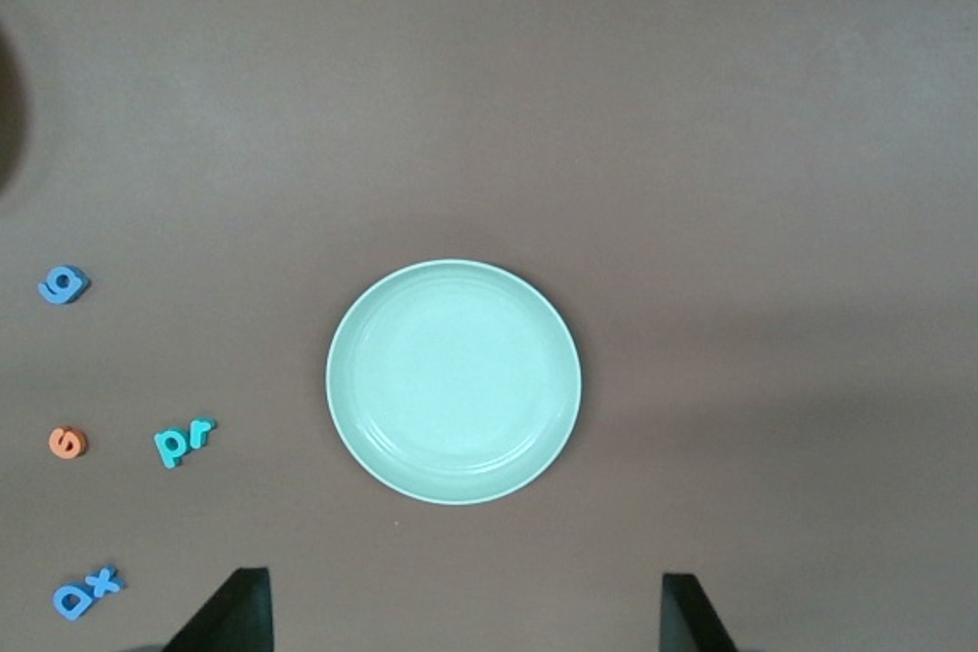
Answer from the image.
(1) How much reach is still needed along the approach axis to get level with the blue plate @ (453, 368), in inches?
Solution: around 14.7 in
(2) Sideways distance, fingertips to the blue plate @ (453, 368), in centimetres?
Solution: left by 3.7 cm
